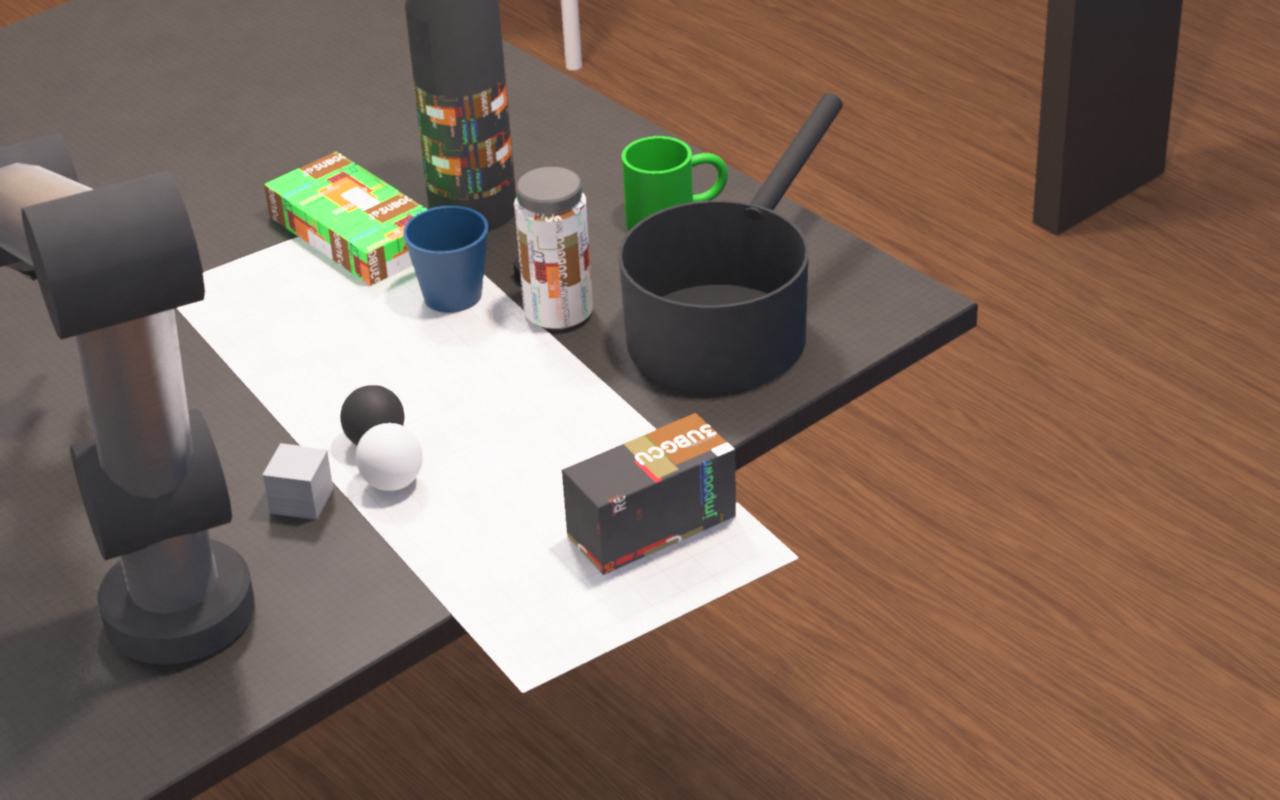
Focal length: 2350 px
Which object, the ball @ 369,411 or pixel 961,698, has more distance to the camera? Pixel 961,698
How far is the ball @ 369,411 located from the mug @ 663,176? About 0.41 m
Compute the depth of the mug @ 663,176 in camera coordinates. About 2.24 m
